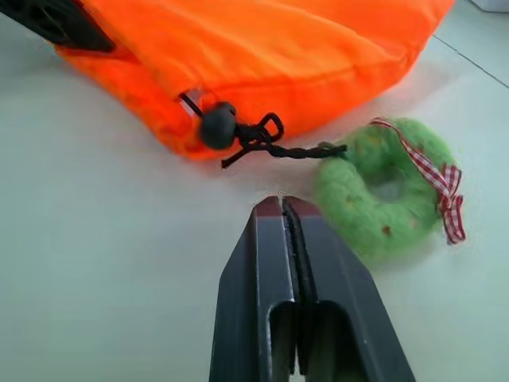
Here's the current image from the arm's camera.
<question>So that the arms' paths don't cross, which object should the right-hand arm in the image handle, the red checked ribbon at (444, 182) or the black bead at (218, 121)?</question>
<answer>the red checked ribbon</answer>
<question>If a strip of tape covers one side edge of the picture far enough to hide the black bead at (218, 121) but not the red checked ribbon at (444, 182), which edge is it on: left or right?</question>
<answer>left</answer>
